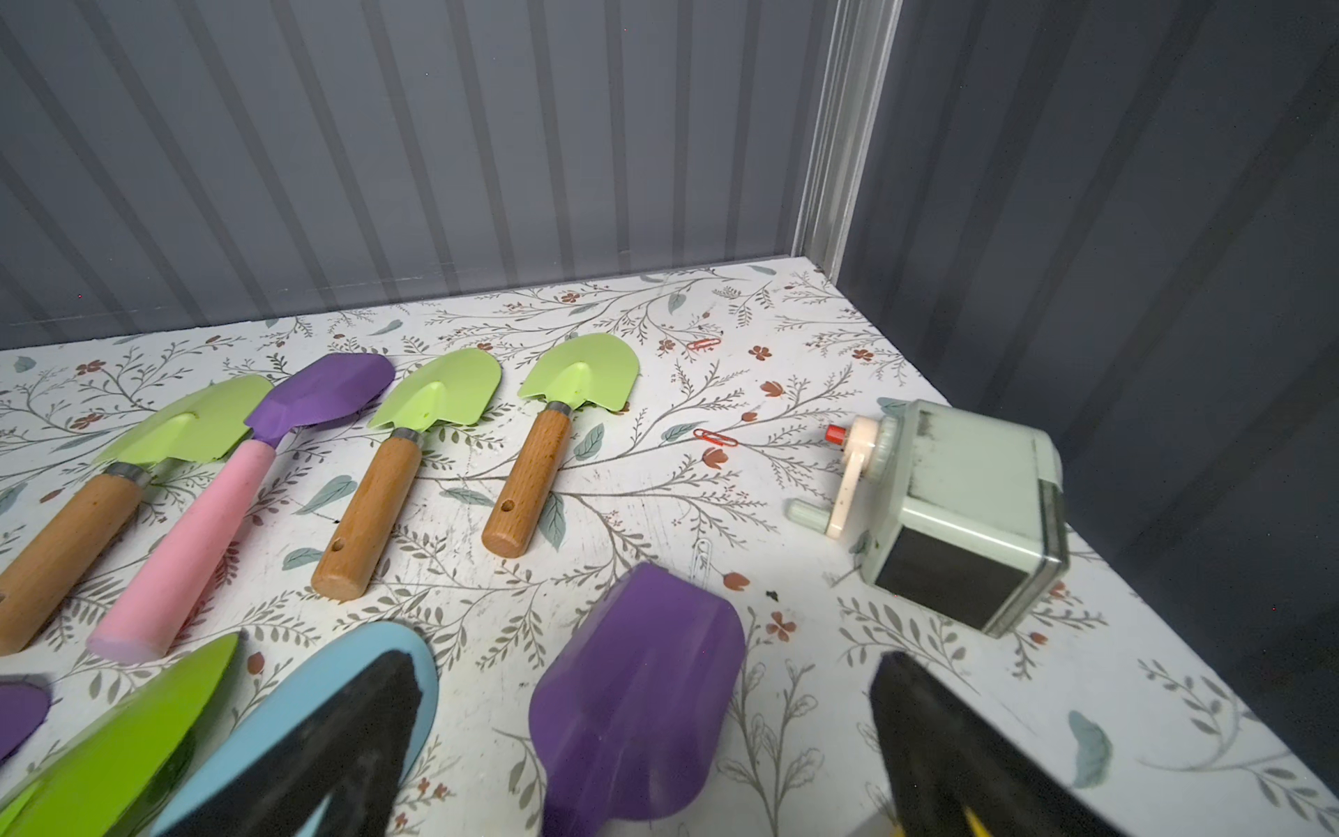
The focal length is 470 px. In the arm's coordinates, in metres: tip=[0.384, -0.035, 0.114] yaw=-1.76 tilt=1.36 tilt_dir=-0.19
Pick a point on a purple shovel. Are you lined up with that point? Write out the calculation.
Purple shovel: at (636, 674)
Going straight down, the gripper lands at: (652, 805)
Error right in the image ≈ -0.006 m
Error up in the image ≈ 0.036 m
Image right, in the arm's axes = (cos(yaw), sin(yaw)) = (cos(-1.76), sin(-1.76)) = (-0.188, -0.982)
Image up, in the arm's axes = (-sin(yaw), cos(yaw)) = (0.982, -0.188)
Move = error right × image right + error up × image up = -0.006 × (-0.188, -0.982) + 0.036 × (0.982, -0.188) = (0.036, -0.001) m
New position = tip + move = (0.384, -0.035) + (0.036, -0.001) = (0.420, -0.036) m
Distance to move = √(0.036² + (-0.001)²) = 0.036 m
Lined up (within 0.02 m)? 0.036 ≥ 0.02, so no
